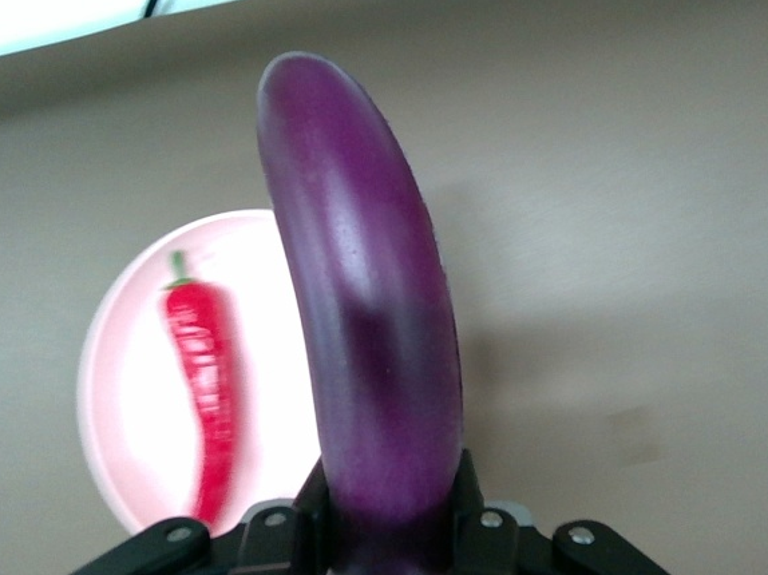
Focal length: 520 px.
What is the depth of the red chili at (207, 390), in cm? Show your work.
Actual span ≈ 12.9 cm
Opposite edges: (192, 280), (223, 507)
Apparent span = √((223 - 192)² + (507 - 280)²) = 229 px
Distance from the camera = focal length × actual span / apparent span = 520 × 12.9 / 229 = 29.3 cm
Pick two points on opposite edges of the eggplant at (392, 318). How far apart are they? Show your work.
Actual span ≈ 3.3 cm
Opposite edges: (304, 333), (451, 309)
Apparent span = √((451 - 304)² + (333 - 309)²) = 149 px
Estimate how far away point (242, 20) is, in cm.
31.6
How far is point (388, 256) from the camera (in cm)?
10.5
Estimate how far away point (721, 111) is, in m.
0.272
